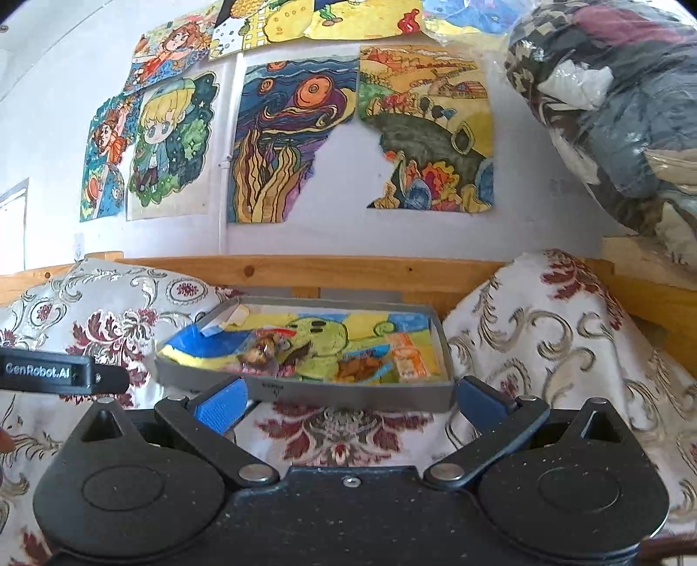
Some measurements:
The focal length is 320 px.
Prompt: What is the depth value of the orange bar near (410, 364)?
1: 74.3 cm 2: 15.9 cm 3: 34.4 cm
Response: 3: 34.4 cm

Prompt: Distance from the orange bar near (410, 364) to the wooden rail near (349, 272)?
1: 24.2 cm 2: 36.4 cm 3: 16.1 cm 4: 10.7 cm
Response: 1: 24.2 cm

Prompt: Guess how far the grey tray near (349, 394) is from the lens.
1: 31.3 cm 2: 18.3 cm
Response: 1: 31.3 cm

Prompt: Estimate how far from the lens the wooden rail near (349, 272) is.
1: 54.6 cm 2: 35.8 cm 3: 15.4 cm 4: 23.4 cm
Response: 1: 54.6 cm

